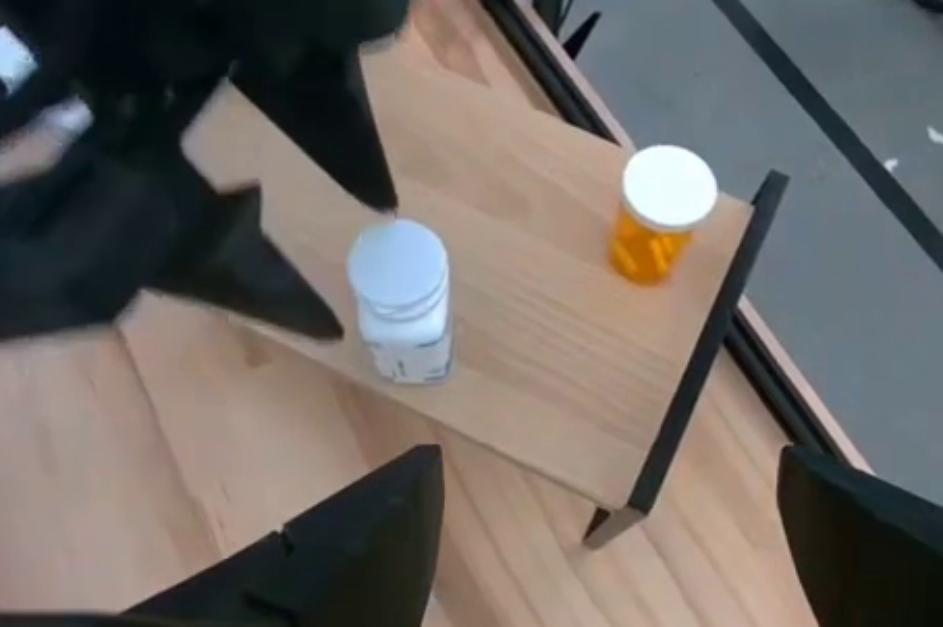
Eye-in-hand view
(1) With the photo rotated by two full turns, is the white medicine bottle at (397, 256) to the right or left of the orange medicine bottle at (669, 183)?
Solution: left
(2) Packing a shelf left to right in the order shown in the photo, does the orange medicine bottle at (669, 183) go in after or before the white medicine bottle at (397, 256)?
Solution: after
